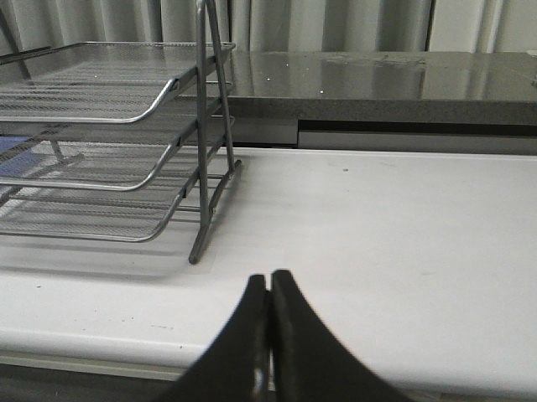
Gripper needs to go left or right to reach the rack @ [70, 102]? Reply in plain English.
Hmm, left.

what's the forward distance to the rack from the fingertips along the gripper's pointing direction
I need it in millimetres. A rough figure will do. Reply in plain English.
Around 355 mm to go.

